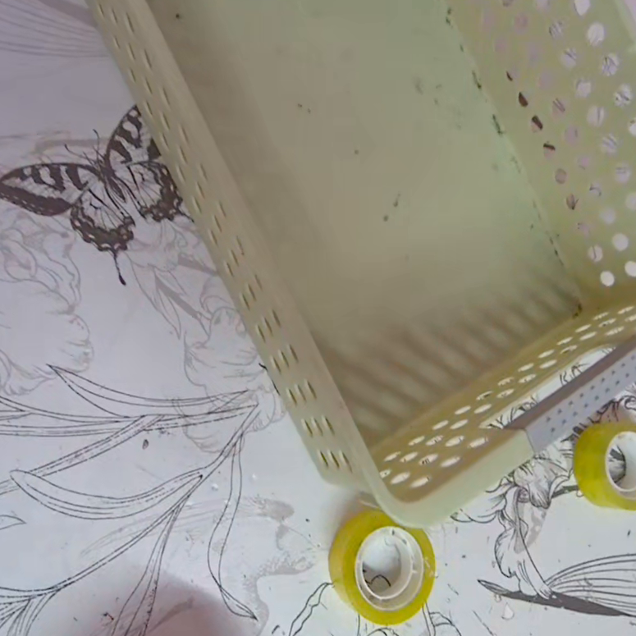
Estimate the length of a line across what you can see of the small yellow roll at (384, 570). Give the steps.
Real size ≈ 5.2 cm
Edges: (331, 546), (430, 592)
Size in pixels = √((430 − 331)² + (592 − 546)²) = 109 px
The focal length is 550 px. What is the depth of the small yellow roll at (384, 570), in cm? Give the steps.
Distance from the camera = focal length × real size ÷ size in pixels = 550 × 5.2 ÷ 109 = 26.2 cm
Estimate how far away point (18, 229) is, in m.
0.243
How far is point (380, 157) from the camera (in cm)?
30.3
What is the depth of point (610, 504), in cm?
30.5
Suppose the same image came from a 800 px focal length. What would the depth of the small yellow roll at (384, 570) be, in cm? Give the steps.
Distance from the camera = focal length × real size ÷ size in pixels = 800 × 5.2 ÷ 109 = 38.2 cm
